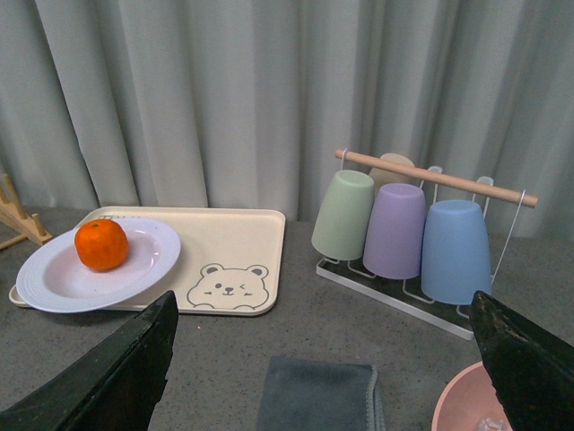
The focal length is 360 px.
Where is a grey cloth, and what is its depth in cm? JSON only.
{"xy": [317, 395], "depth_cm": 36.3}
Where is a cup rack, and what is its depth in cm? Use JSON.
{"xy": [439, 175], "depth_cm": 44.7}
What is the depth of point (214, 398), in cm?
37.2
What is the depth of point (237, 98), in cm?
58.0
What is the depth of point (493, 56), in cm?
53.2
